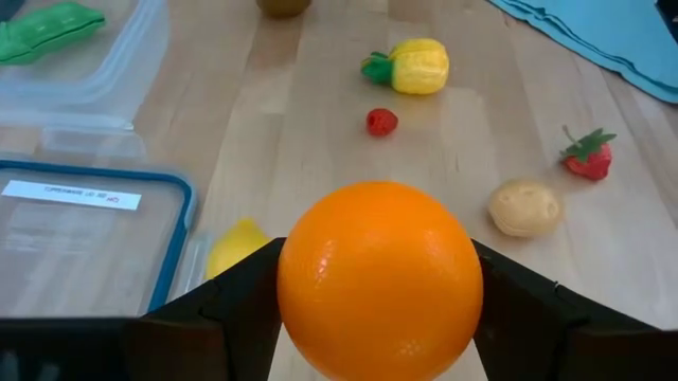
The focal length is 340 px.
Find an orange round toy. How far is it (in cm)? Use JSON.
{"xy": [379, 275], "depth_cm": 7.1}
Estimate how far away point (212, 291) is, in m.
0.069
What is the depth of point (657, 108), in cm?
34.4
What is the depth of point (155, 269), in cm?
21.5
